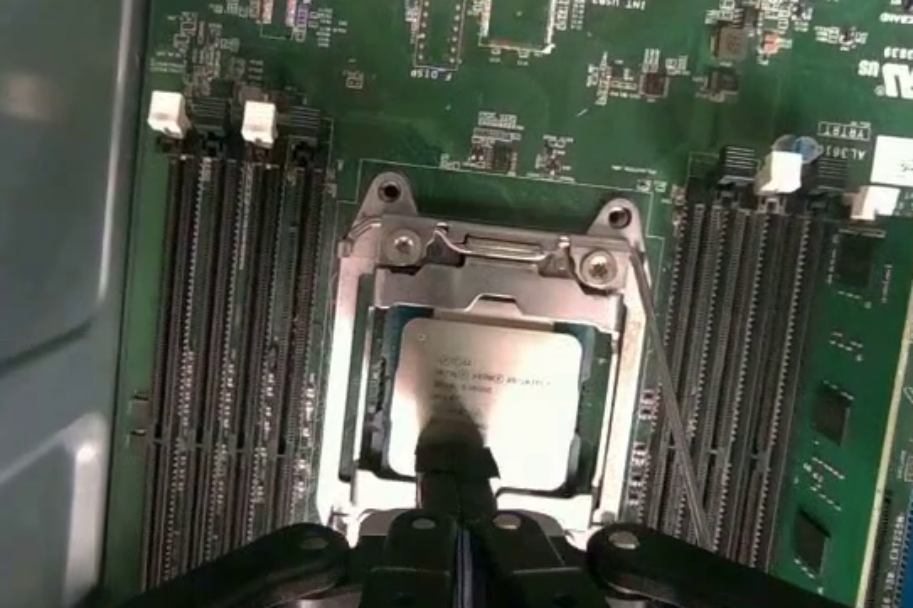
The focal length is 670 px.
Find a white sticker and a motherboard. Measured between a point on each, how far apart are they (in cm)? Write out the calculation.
White sticker: pixel (900, 157), depth: about 16.2 cm
Motherboard: pixel (534, 103), depth: about 16.2 cm
Gap in the image plane: about 9.1 cm
Depth gap = 16.2 - 16.2 = 0.0 cm
Straight-line distance = sqrt(gap in the image plane^2 + depth gap^2) = sqrt(9.1^2 + 0.0^2) = 9.1 cm
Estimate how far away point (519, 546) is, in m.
0.10
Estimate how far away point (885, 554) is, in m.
0.17
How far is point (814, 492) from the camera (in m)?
0.15
